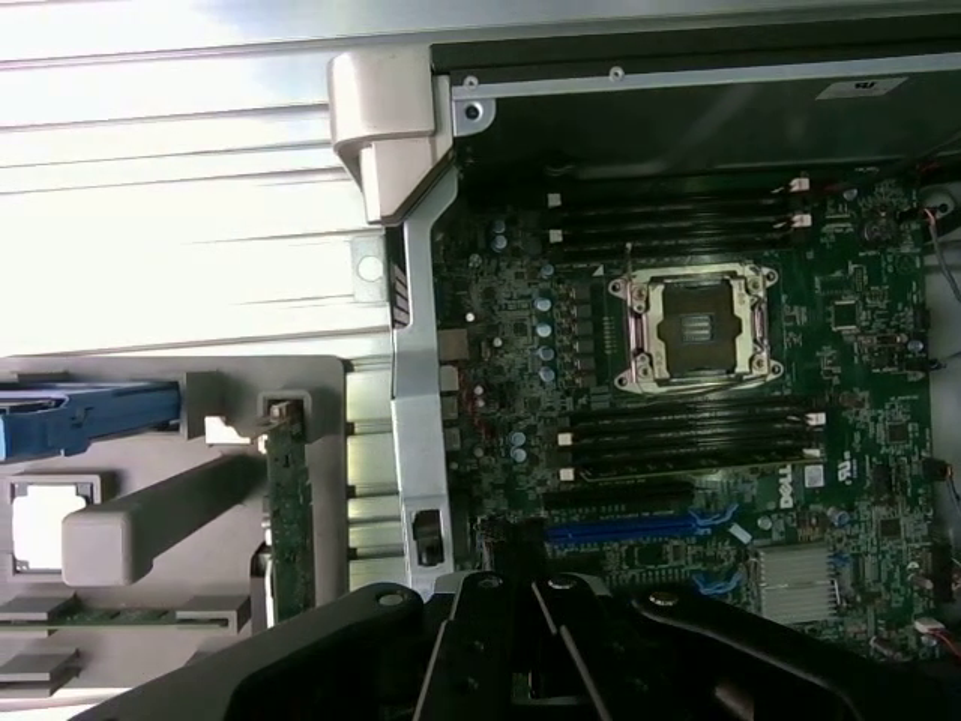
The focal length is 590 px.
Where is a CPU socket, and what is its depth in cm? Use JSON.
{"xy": [695, 316], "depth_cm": 34.9}
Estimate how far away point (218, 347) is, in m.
0.369
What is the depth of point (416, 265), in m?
0.216
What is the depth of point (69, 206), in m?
0.366
